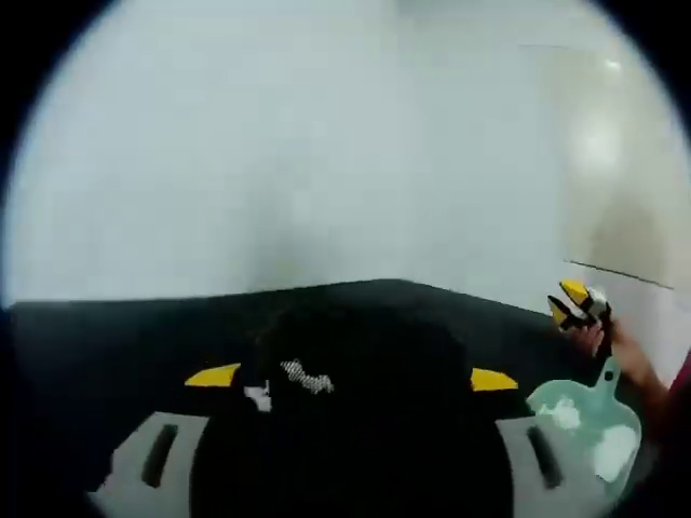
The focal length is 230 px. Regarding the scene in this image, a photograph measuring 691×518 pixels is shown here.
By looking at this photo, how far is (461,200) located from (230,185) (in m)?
0.609

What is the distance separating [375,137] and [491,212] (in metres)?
0.399

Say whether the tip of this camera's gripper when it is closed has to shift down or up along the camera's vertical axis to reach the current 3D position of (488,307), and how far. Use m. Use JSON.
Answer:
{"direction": "down", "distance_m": 0.050}

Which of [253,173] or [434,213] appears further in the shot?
[434,213]

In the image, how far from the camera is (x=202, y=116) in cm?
29.0

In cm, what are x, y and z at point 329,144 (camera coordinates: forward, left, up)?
(50.2, 5.7, 30.0)

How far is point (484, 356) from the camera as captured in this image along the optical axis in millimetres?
243

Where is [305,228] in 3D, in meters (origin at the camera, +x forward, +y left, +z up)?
(0.513, 0.110, 0.088)

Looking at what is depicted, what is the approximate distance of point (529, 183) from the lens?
45.1cm

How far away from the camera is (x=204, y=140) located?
1.021ft

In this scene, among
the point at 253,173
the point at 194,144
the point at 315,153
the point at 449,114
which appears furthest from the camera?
the point at 449,114

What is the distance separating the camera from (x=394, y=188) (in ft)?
2.280

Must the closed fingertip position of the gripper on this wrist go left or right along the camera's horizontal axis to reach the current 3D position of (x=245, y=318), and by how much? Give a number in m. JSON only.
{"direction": "left", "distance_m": 0.160}

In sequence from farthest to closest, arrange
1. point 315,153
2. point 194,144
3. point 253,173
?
point 315,153 → point 253,173 → point 194,144

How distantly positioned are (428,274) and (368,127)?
1.599 ft

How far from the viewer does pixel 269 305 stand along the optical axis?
0.382 meters

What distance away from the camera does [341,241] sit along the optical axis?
597 mm

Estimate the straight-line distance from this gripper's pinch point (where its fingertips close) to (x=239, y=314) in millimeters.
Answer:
270

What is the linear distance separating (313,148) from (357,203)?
0.197 meters

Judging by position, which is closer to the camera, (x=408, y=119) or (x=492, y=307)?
(x=492, y=307)

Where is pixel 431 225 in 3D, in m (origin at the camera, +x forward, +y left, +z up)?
(0.689, -0.249, 0.132)

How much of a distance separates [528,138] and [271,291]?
31.32 inches

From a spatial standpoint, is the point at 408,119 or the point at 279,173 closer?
the point at 279,173

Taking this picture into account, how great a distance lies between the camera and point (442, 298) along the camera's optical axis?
548 millimetres

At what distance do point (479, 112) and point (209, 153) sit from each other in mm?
746

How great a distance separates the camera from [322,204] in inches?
20.90

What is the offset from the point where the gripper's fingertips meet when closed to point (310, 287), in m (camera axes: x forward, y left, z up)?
(0.418, 0.100, -0.001)
